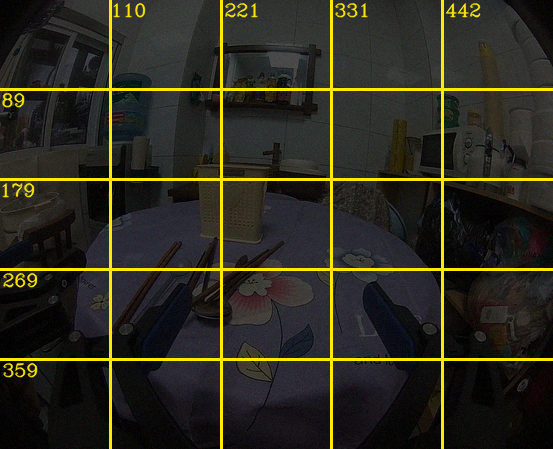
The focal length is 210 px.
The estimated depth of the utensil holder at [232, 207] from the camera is 41.6 cm.
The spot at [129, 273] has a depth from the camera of 26.8 cm.
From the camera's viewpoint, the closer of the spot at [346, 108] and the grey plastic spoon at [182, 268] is the grey plastic spoon at [182, 268].
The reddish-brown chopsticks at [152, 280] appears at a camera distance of 26.1 cm.
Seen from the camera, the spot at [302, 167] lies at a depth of 94.9 cm.
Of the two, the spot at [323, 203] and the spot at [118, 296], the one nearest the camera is the spot at [118, 296].
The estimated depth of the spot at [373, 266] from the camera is 37.0 cm.
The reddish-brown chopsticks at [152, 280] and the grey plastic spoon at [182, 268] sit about 5.1 cm from each other.
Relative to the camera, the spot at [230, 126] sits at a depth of 136.1 cm.
